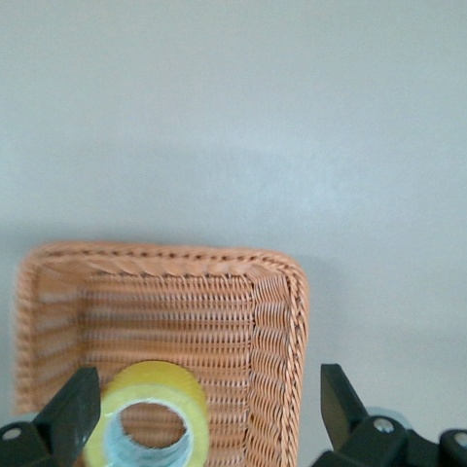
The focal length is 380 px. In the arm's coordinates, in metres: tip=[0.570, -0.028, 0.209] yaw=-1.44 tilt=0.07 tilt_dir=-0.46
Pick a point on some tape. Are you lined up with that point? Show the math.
Tape: at (150, 419)
Going straight down, the gripper lands at: (213, 286)
Gap right in the image ~ -0.064 m
Gap up in the image ~ -0.131 m
Image right, in the arm's axes = (cos(yaw), sin(yaw)) = (cos(-1.44), sin(-1.44)) = (0.130, -0.991)
Image up, in the arm's axes = (-sin(yaw), cos(yaw)) = (0.991, 0.130)
Move = gap right * image right + gap up * image up = -0.064 * (0.130, -0.991) + (-0.131) * (0.991, 0.130) = (-0.138, 0.046) m
Target = tip + move = (0.570, -0.028) + (-0.138, 0.046) = (0.432, 0.018) m
Distance to move = sqrt((-0.138)**2 + 0.046**2) = 0.145 m
Lined up (within 0.02 m)? 0.145 >= 0.02, so no
